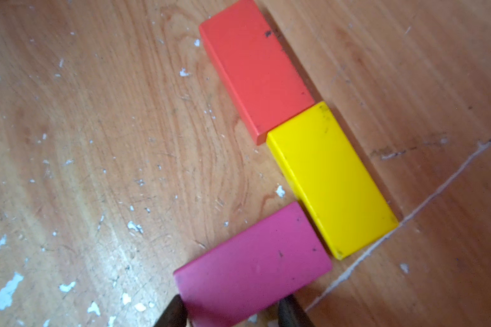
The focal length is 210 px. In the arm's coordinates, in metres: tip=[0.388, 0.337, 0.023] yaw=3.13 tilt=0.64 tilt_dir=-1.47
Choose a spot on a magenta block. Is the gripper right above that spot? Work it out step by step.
Magenta block: pixel (253, 269)
Spot straight below the gripper: (234, 307)
Offset right in the picture: about 0.008 m
Offset up in the picture: about 0.017 m
Picture right, in the arm's axes = (cos(yaw), sin(yaw)) = (cos(3.13), sin(3.13)) = (-1.000, 0.012)
Picture up, in the arm's axes = (-sin(yaw), cos(yaw)) = (-0.012, -1.000)
Move = offset right * picture right + offset up * picture up = 0.008 * (-1.000, 0.012) + 0.017 * (-0.012, -1.000) = (-0.008, -0.017) m
Target = tip + move = (0.388, 0.337) + (-0.008, -0.017) = (0.380, 0.320) m
Length of the move = sqrt((-0.008)^2 + (-0.017)^2) = 0.019 m
Lined up (within 0.02 m)? 0.019 < 0.02, so yes
